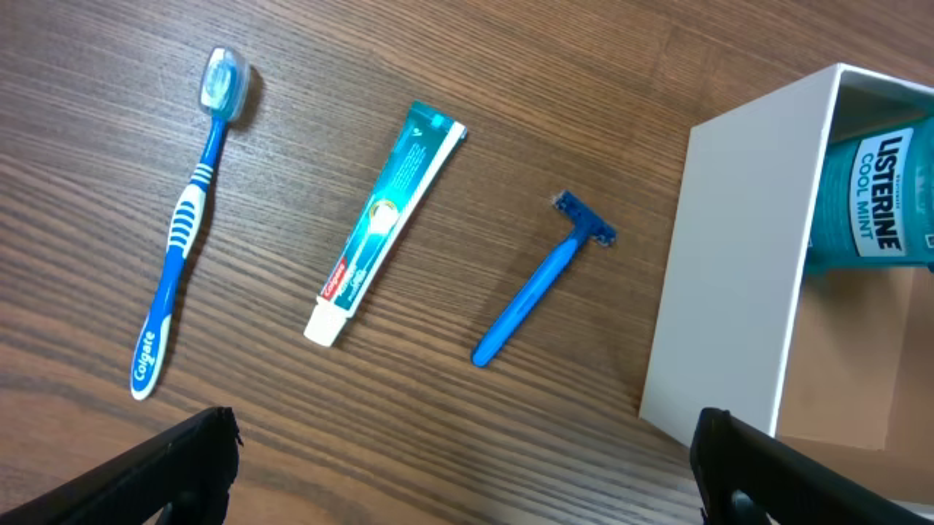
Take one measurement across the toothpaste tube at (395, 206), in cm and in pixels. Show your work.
True size ≈ 14.1 cm
Edge pixels: (326, 345), (441, 114)
Apparent size = √((441 - 326)² + (345 - 114)²) = 258 px
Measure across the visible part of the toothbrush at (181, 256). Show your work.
True size ≈ 18.3 cm
Edge pixels: (146, 396), (233, 50)
Apparent size = √((233 - 146)² + (396 - 50)²) = 357 px
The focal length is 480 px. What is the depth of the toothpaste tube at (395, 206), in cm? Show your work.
Distance = focal length · true size / apparent size = 480 · 14.1 / 258 = 26.2 cm
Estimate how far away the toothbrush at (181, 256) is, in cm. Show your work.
Distance = focal length · true size / apparent size = 480 · 18.3 / 357 = 24.6 cm
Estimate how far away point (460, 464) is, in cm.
27.4
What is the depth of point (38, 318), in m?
0.24
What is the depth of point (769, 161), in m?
0.22
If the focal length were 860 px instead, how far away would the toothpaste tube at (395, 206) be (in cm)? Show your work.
Distance = focal length · true size / apparent size = 860 · 14.1 / 258 = 47.0 cm
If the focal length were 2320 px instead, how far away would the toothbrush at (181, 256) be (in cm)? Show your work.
Distance = focal length · true size / apparent size = 2320 · 18.3 / 357 = 118.9 cm
